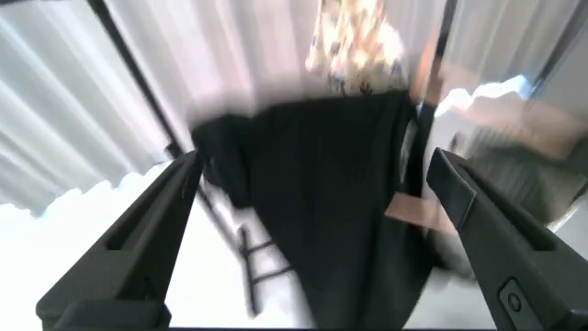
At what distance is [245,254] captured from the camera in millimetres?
1306

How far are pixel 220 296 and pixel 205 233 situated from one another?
1.064ft

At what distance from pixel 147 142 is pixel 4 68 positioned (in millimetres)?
651

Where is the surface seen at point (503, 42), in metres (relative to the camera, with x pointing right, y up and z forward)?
(1.170, 0.696, 1.641)

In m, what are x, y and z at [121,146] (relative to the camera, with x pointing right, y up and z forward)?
(-0.926, 0.114, 1.596)

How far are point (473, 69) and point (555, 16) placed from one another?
427mm

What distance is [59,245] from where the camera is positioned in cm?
150.1

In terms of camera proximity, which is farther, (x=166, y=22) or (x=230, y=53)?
(x=230, y=53)

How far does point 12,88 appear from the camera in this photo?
1.229 metres

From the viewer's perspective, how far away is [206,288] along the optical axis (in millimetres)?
1266

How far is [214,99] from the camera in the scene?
1.563 meters

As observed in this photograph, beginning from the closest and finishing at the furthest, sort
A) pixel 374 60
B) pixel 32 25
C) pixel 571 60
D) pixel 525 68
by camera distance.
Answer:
pixel 374 60 → pixel 32 25 → pixel 571 60 → pixel 525 68

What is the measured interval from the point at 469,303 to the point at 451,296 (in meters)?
0.059

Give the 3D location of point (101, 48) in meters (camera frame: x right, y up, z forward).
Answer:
(-0.812, 0.507, 1.245)

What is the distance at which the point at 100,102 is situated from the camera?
4.628 ft

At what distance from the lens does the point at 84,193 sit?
170.9 cm

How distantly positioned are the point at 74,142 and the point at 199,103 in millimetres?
653

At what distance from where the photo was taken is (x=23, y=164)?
4.869ft

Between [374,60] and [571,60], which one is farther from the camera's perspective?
[571,60]

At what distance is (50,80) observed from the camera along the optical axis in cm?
127.2

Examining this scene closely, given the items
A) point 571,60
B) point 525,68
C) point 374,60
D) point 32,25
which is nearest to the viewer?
point 374,60

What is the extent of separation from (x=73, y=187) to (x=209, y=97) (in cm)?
94.3
